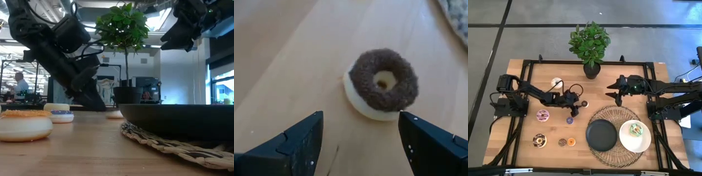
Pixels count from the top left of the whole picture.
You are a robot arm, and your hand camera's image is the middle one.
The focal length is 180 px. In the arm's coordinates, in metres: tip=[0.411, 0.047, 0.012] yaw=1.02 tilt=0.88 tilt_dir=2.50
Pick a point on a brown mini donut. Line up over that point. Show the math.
Brown mini donut: pixel (382, 91)
Where the gripper would land: (352, 129)
Gap right in the picture ~ 0.016 m
Gap up in the picture ~ 0.018 m
Picture right, in the arm's axes = (cos(yaw), sin(yaw)) = (cos(1.02), sin(1.02)) = (0.523, 0.852)
Picture up, in the arm's axes = (-sin(yaw), cos(yaw)) = (-0.852, 0.523)
Move = gap right * picture right + gap up * picture up = 0.016 * (0.523, 0.852) + 0.018 * (-0.852, 0.523) = (-0.007, 0.023) m
New position = tip + move = (0.411, 0.047) + (-0.007, 0.023) = (0.404, 0.070) m
Length of the move = sqrt((-0.007)**2 + 0.023**2) = 0.024 m
Already lined up (within 0.02 m)? 0.024 >= 0.02, so no
